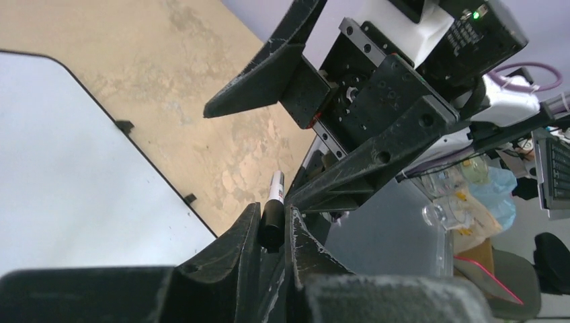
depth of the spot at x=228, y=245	92 millimeters
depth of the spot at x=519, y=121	438 millimeters
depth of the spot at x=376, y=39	199 millimeters
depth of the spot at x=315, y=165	697 millimeters
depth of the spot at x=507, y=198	1193 millimeters
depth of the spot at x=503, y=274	1241 millimeters
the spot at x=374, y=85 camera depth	198 millimeters
